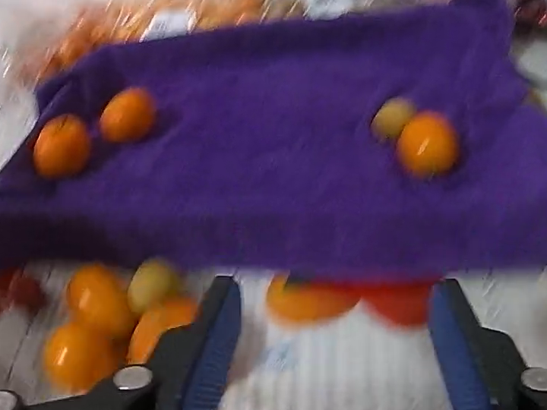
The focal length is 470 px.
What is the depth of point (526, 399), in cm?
7.1
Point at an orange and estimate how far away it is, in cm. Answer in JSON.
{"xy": [64, 145], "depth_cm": 28.4}
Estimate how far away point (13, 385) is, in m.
0.185
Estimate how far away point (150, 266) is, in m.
0.211
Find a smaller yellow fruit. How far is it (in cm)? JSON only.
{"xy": [398, 111], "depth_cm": 27.8}
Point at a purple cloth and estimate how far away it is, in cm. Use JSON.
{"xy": [263, 165], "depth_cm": 28.5}
